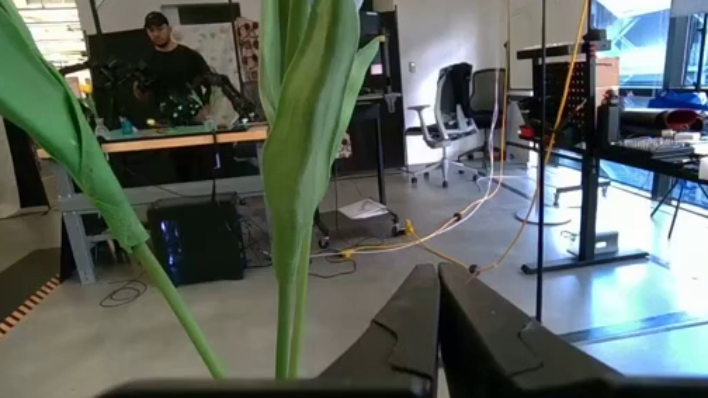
[request] I'd like to know the distance between the spot at column 368, row 249 and the spot at column 617, row 357. Answer in metres. Tell me briefly.
[reply] roughly 1.53 m
[request] The spot at column 2, row 283 — depth in metres? Tell me briefly.
[reply] Approximately 2.89 m.
[request] How far away does the spot at column 174, row 231 sit from the point where this was shot in metres? Answer in a sentence.
[reply] I'd estimate 2.66 m.
[request] Which is closer to the camera if you compare the spot at column 55, row 125 and the spot at column 592, row 89? Tell me briefly.
[reply] the spot at column 55, row 125
[request] Give the depth of the spot at column 368, row 249 relative to the camera. Answer in metres. Answer in a sentence.
[reply] It's roughly 2.83 m from the lens.
[request] Judging by depth only, is the spot at column 617, row 357 nearer to the viewer than the spot at column 482, row 10?
[reply] Yes
[request] If you stretched a string from the spot at column 174, row 231 straight to the spot at column 482, row 10, how long would it be in metres? Tell me briefly.
[reply] Best guess: 3.47 m.
